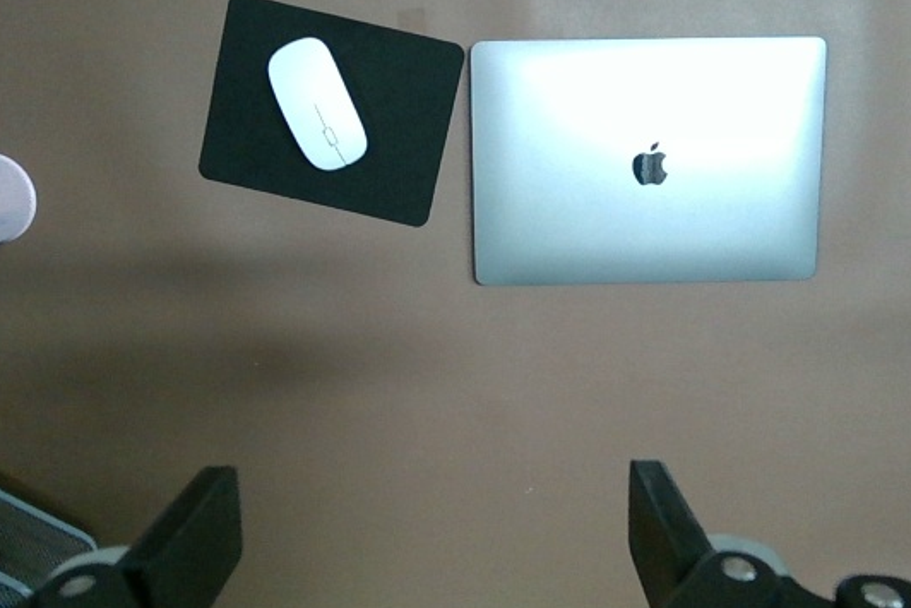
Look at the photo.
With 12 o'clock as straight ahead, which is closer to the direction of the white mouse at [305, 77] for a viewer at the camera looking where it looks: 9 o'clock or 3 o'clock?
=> 9 o'clock
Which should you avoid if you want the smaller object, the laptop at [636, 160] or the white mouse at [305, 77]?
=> the laptop
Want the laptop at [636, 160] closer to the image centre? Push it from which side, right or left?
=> right
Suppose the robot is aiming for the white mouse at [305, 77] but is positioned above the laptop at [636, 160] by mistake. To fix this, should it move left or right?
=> left
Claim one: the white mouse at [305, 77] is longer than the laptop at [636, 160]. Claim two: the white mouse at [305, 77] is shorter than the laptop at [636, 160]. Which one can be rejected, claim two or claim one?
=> claim one
